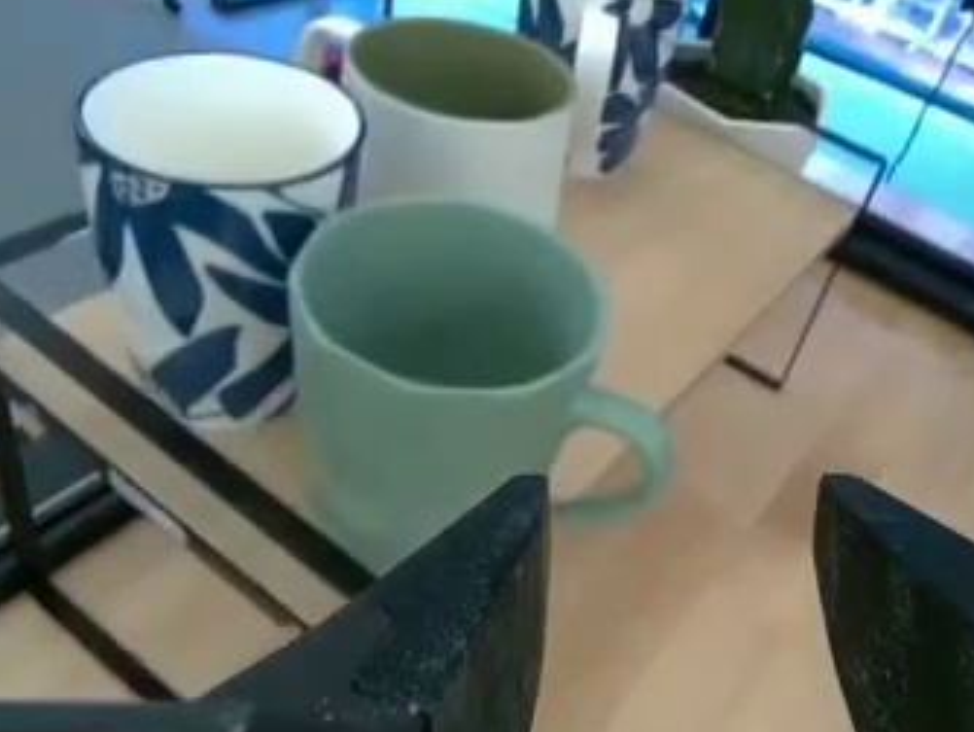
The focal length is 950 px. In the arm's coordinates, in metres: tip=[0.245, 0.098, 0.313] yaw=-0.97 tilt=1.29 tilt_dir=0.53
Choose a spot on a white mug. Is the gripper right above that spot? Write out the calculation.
White mug: at (462, 91)
Going straight down, the gripper lands: below the picture
Error right in the picture ≈ -0.048 m
Error up in the picture ≈ 0.323 m
Picture right, in the arm's axes = (cos(yaw), sin(yaw)) = (cos(-0.97), sin(-0.97)) = (0.565, -0.825)
Picture up, in the arm's axes = (-sin(yaw), cos(yaw)) = (0.825, 0.565)
Move = error right * picture right + error up * picture up = -0.048 * (0.565, -0.825) + 0.323 * (0.825, 0.565) = (0.239, 0.222) m
New position = tip + move = (0.245, 0.098) + (0.239, 0.222) = (0.484, 0.320) m
Length of the move = sqrt(0.239^2 + 0.222^2) = 0.326 m
Lined up (within 0.02 m)? 0.326 >= 0.02, so no
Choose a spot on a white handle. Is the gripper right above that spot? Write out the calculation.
White handle: at (328, 33)
Going straight down, the gripper lands: below the picture
Error right in the picture ≈ -0.108 m
Error up in the picture ≈ 0.322 m
Picture right, in the arm's axes = (cos(yaw), sin(yaw)) = (cos(-0.97), sin(-0.97)) = (0.565, -0.825)
Picture up, in the arm's axes = (-sin(yaw), cos(yaw)) = (0.825, 0.565)
Move = error right * picture right + error up * picture up = -0.108 * (0.565, -0.825) + 0.322 * (0.825, 0.565) = (0.205, 0.271) m
New position = tip + move = (0.245, 0.098) + (0.205, 0.271) = (0.450, 0.369) m
Length of the move = sqrt(0.205^2 + 0.271^2) = 0.340 m
Lined up (within 0.02 m)? 0.340 >= 0.02, so no
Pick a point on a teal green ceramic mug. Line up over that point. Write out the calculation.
Teal green ceramic mug: at (450, 307)
Going straight down, the gripper lands: below the picture
Error right in the picture ≈ -0.033 m
Error up in the picture ≈ 0.171 m
Picture right, in the arm's axes = (cos(yaw), sin(yaw)) = (cos(-0.97), sin(-0.97)) = (0.565, -0.825)
Picture up, in the arm's axes = (-sin(yaw), cos(yaw)) = (0.825, 0.565)
Move = error right * picture right + error up * picture up = -0.033 * (0.565, -0.825) + 0.171 * (0.825, 0.565) = (0.122, 0.124) m
New position = tip + move = (0.245, 0.098) + (0.122, 0.124) = (0.367, 0.222) m
Length of the move = sqrt(0.122^2 + 0.124^2) = 0.174 m
Lined up to begin with (within 0.02 m)? 0.174 >= 0.02, so no
